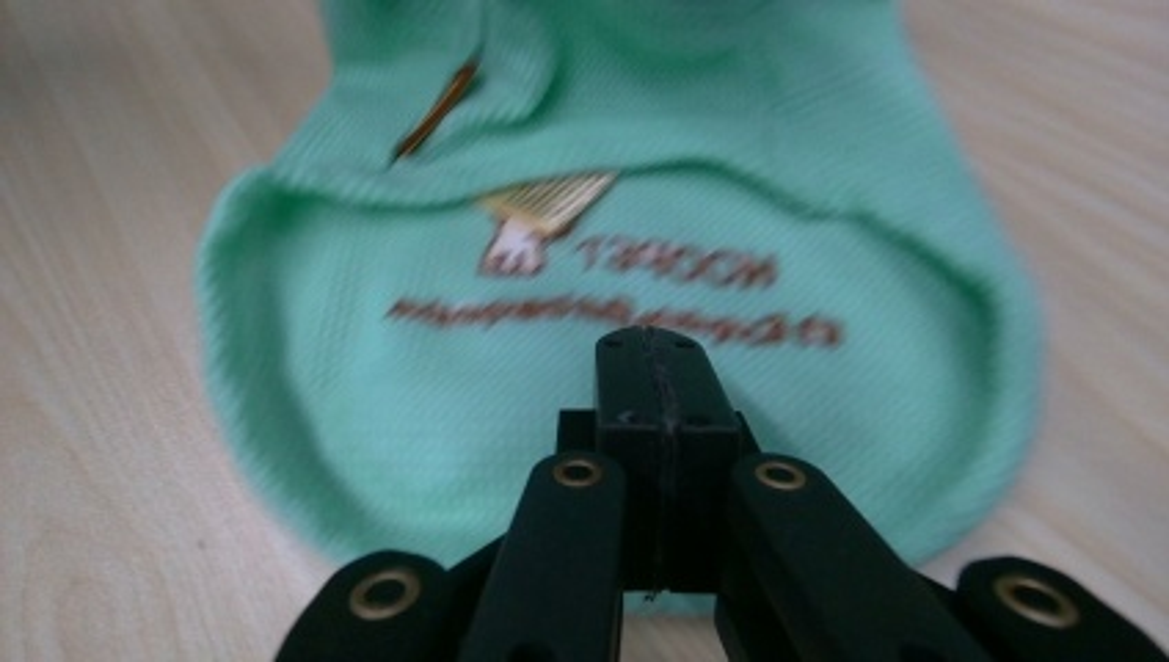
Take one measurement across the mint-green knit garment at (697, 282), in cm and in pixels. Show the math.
Actual size ≈ 18.5 cm
Edges: (197, 282), (1029, 282)
Apparent size = 1029 − 197 = 832 px
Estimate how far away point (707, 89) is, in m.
0.157
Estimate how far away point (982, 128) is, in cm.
15.1
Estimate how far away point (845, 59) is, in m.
0.153
